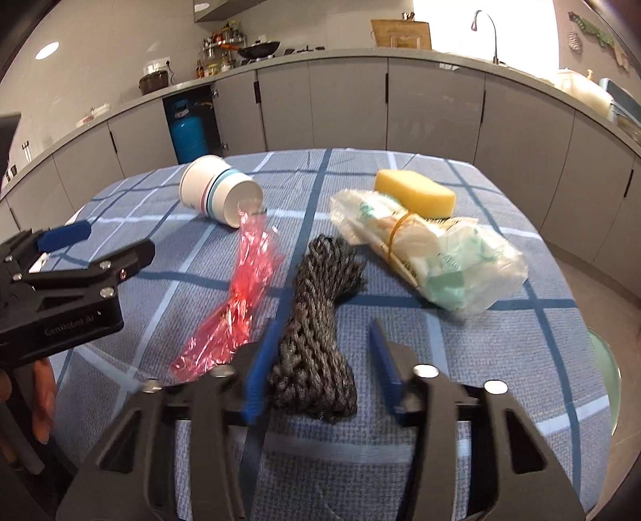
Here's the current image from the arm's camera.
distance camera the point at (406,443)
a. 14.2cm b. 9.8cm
b
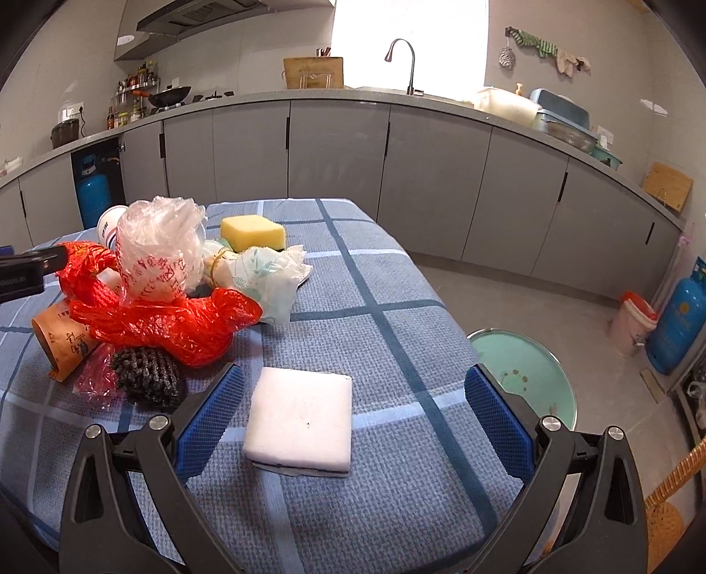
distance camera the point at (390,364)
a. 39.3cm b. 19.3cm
b
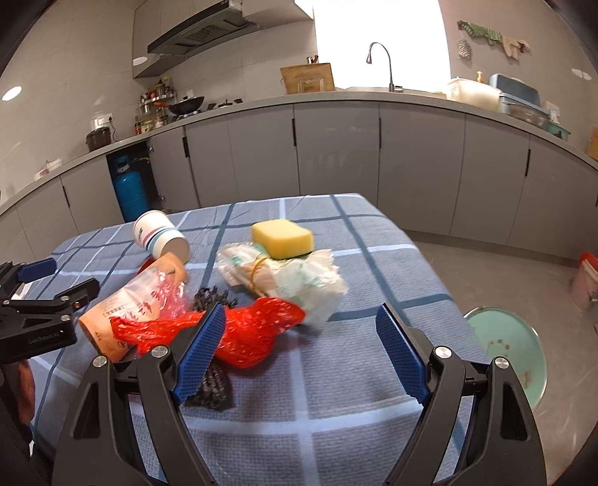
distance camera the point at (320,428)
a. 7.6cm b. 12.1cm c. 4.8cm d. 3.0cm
b
